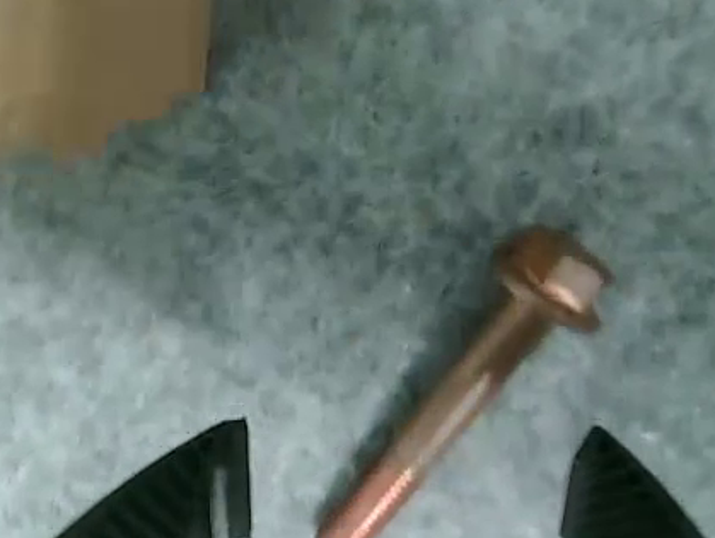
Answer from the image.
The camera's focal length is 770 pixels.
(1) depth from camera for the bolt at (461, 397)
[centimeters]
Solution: 13.9
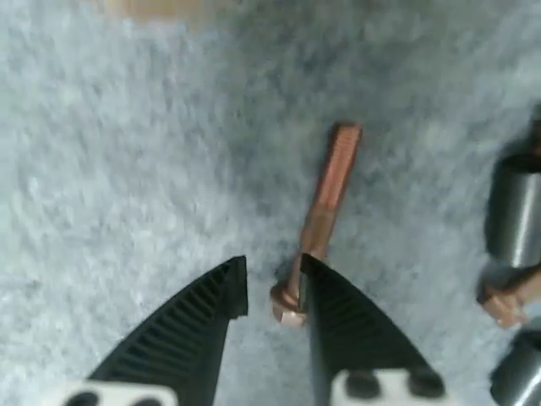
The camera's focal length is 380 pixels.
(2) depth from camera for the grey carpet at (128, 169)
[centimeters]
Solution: 13.3
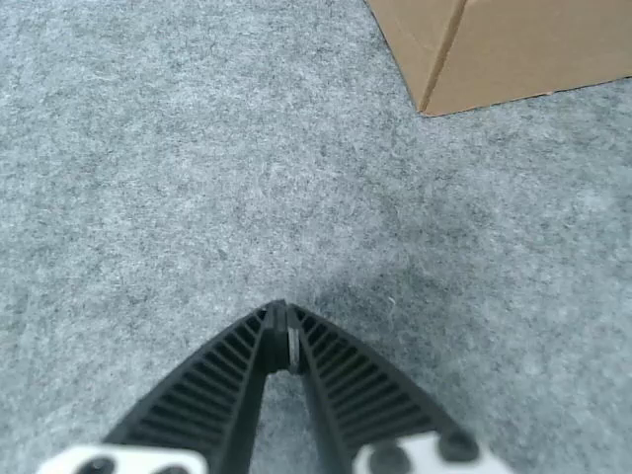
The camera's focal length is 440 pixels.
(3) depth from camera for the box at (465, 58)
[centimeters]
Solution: 18.9
